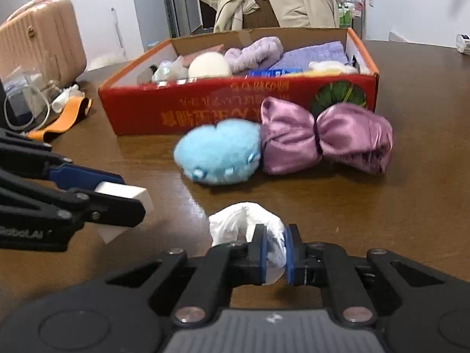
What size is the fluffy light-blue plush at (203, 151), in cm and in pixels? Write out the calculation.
True span ≈ 7.9 cm
Endpoints: (173, 152), (260, 151)
Span in pixels = √((260 − 173)² + (152 − 151)²) = 87 px
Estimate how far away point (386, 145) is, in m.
0.217
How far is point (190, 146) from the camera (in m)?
0.244
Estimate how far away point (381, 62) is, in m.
0.491
